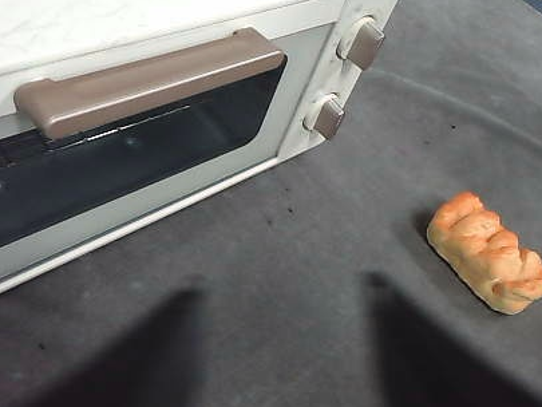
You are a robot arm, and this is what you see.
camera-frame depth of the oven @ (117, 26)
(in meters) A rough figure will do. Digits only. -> 0.28
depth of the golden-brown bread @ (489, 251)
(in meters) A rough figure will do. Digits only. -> 0.50
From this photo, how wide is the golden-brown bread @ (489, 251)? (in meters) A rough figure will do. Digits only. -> 0.06
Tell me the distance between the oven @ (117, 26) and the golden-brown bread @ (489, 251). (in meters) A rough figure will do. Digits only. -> 0.36
